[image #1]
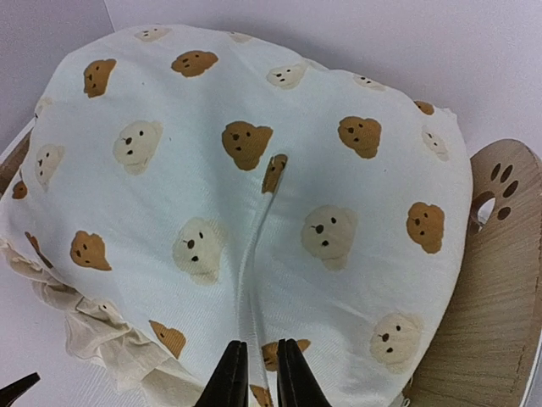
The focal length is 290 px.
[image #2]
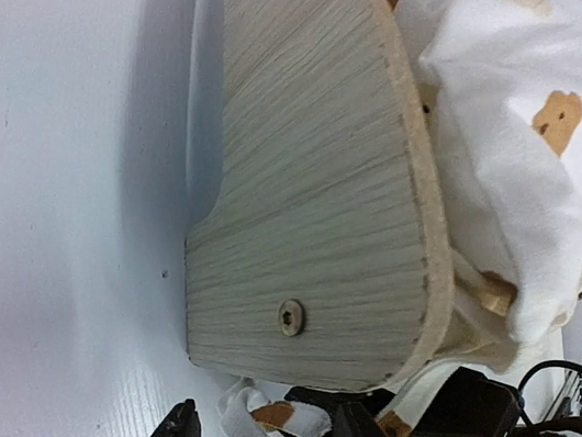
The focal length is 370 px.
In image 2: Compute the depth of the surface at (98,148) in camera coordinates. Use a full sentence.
From the lens, the surface at (98,148) is about 7.4 in away.
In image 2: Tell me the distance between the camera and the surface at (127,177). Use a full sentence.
By my estimate, the surface at (127,177) is 7.6 in from the camera.
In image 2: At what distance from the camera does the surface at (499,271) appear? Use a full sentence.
The range from the camera to the surface at (499,271) is 4.1 in.
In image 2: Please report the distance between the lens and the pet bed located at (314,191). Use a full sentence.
Along the camera's viewing axis, the pet bed located at (314,191) is 4.6 in out.
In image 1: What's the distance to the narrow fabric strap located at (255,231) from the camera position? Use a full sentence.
The narrow fabric strap located at (255,231) lies at roughly 6.5 in from the camera.
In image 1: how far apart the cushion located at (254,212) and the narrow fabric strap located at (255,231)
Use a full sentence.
The direct distance between the cushion located at (254,212) and the narrow fabric strap located at (255,231) works out to 0.4 in.
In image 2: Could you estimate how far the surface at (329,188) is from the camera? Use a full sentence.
Measured from the camera, the surface at (329,188) is 4.4 in away.
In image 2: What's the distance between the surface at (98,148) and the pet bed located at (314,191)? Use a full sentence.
From the surface at (98,148) to the pet bed located at (314,191) it is 5.4 in.
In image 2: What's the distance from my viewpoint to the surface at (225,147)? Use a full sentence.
The photo places the surface at (225,147) at a depth of 6.9 in.
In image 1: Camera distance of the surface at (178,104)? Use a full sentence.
The depth of the surface at (178,104) is 7.1 in.
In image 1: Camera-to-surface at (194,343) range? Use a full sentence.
The surface at (194,343) has a depth from the camera of 6.6 in.
